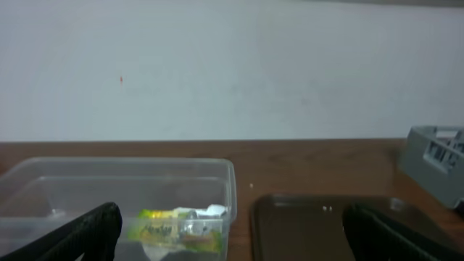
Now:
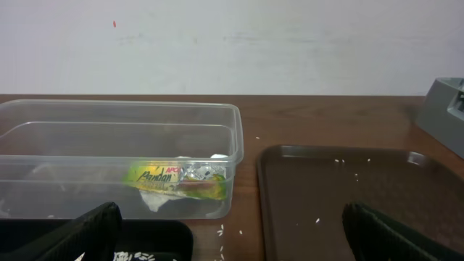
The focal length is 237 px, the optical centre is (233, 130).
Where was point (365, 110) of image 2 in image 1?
[351, 154]
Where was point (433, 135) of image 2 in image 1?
[415, 180]
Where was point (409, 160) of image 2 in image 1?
[392, 206]
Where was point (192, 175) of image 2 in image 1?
[191, 231]
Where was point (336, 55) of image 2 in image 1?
[323, 104]
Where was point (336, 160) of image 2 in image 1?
[324, 207]
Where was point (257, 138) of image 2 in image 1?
[251, 185]
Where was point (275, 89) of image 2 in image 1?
[268, 134]
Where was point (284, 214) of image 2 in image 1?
out of view
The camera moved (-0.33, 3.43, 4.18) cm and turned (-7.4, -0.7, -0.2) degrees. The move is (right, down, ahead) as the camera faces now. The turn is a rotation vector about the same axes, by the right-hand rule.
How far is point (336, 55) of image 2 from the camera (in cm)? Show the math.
Same point in image 1: (323, 104)
Lens distortion: small
Corrected for the turn = (323, 104) rotated by (7.4, 0.7, 0.2) degrees = (329, 73)
Shift in y = 73 − 55 = 18 px
Pixels from centre = 73 − 130 = -57 px
Depth = (focal length × move down − pixels from centre × move ahead) ÷ shift = (237 × 3.43 − (-57) × 4.18) ÷ 18 = (812.91 − (-238.26)) ÷ 18 = 1051.17 ÷ 18 = 58.4 cm
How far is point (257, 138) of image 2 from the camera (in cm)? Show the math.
Same point in image 1: (251, 185)
Lens distortion: small
Corrected for the turn = (251, 185) rotated by (7.4, 0.7, 0.2) degrees = (253, 154)
Shift in y = 154 − 138 = 16 px
Pixels from centre = 154 − 130 = 24 px
Depth = (focal length × move down − pixels from centre × move ahead) ÷ shift = (237 × 3.43 − 24 × 4.18) ÷ 16 = (812.91 − 100.32) ÷ 16 = 712.59 ÷ 16 = 44.5 cm
